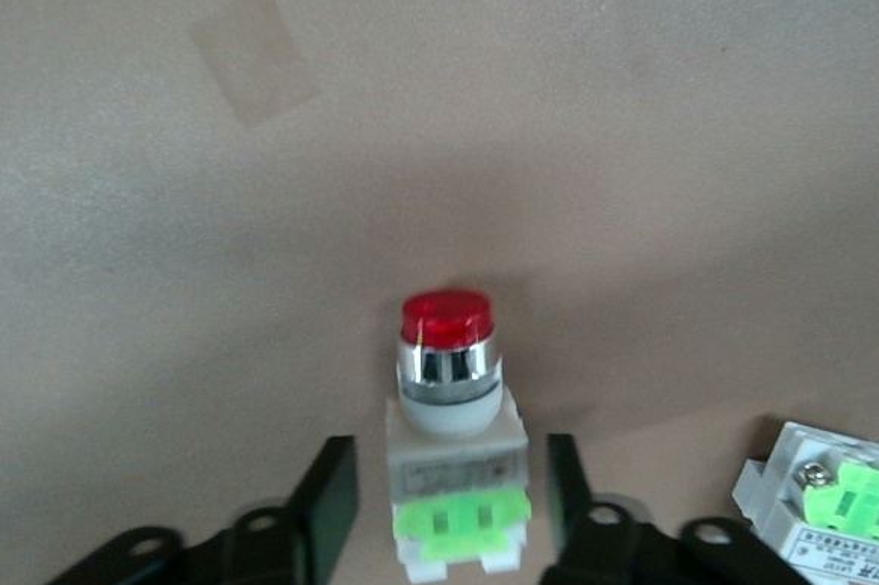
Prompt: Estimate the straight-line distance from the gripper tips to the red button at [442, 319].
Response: 46 millimeters

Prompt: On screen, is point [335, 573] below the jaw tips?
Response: yes

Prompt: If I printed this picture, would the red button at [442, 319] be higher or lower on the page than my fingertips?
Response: higher

